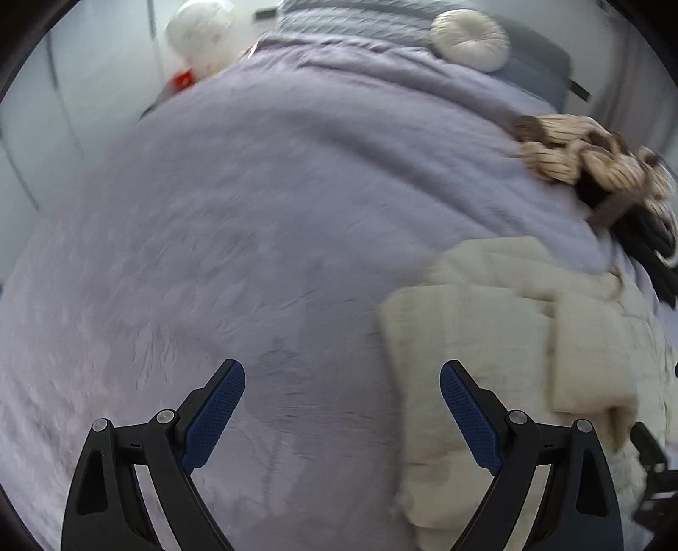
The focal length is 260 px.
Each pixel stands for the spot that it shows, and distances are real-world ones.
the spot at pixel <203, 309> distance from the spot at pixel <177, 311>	2.7 centimetres
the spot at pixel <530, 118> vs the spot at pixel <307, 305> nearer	the spot at pixel <307, 305>
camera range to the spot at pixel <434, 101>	55.4 centimetres
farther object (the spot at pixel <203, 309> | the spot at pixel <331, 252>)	the spot at pixel <331, 252>
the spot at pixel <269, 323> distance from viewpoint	19.5 centimetres
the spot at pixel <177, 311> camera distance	19.3 centimetres
